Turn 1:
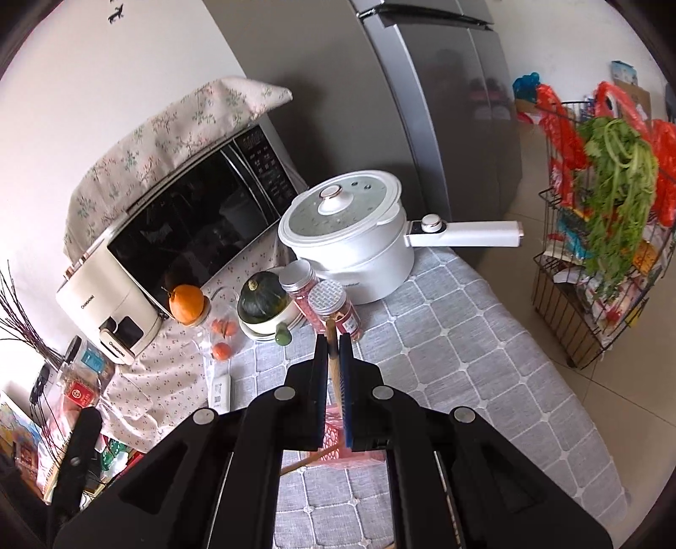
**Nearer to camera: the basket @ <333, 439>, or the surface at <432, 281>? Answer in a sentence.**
I'd say the basket @ <333, 439>.

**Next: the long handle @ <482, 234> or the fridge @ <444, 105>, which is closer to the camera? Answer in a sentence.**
It's the long handle.

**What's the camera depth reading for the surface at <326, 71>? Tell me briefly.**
46.8 cm.

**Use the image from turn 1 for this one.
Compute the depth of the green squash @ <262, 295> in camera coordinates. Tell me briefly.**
Close to 49.6 cm.

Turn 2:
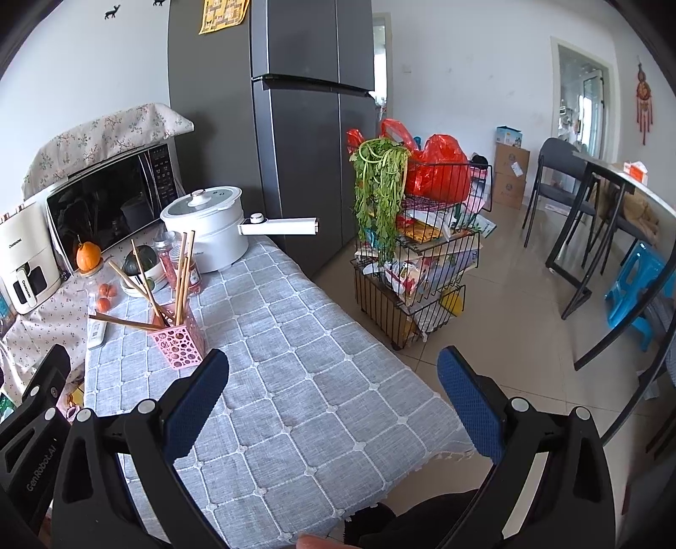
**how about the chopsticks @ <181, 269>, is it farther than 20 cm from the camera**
Yes.

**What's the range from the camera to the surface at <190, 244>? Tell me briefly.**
Close to 37.2 cm.

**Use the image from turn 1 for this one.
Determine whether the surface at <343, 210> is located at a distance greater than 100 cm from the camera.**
No.

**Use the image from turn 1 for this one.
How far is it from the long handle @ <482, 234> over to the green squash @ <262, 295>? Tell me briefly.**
Close to 41.5 cm.

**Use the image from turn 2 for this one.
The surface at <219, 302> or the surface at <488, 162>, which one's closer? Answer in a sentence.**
That's the surface at <219, 302>.

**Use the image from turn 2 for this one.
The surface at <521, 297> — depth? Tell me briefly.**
Looks like 98.5 cm.

